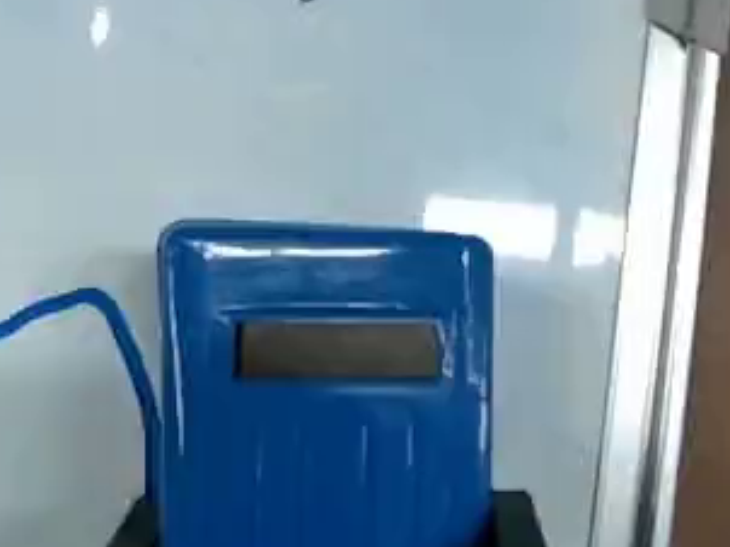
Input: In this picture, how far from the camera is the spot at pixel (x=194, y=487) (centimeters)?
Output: 14
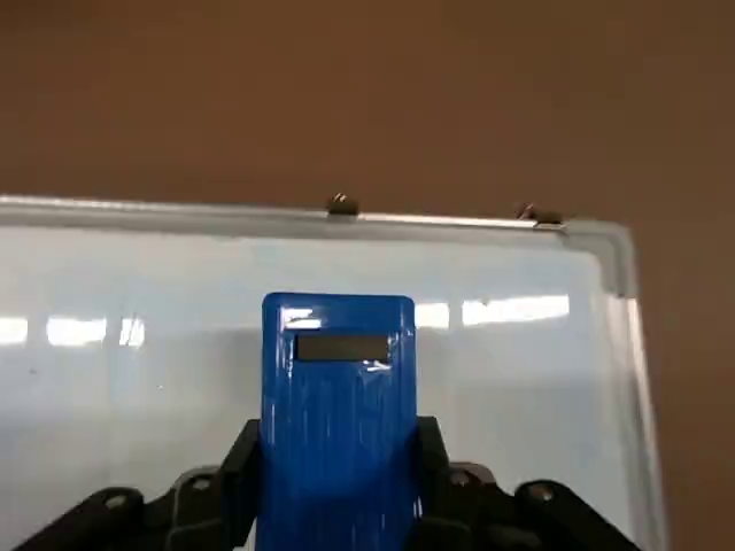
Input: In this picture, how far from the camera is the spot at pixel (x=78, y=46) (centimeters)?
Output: 24
